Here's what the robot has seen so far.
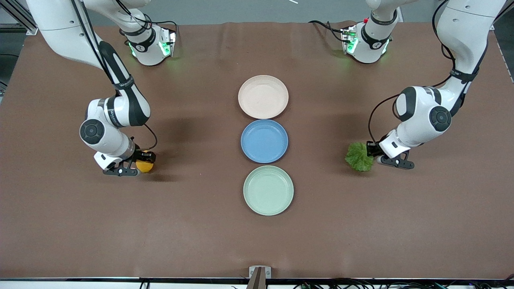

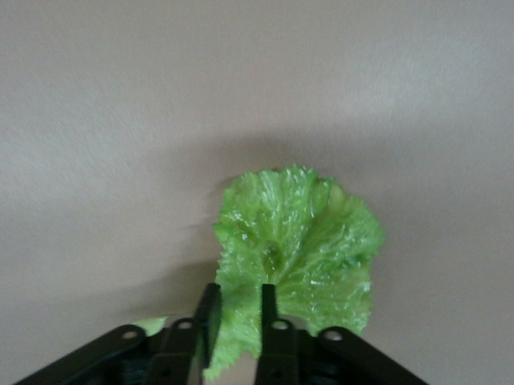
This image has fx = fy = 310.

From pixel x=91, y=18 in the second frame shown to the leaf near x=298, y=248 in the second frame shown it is 170 mm.
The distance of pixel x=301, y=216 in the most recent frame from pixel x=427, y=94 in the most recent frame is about 116 mm.
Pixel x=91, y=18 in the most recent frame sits 164 mm from the camera.
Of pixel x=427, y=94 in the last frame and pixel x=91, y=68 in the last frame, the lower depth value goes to pixel x=91, y=68 in the last frame.
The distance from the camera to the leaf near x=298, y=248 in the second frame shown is 182 mm.
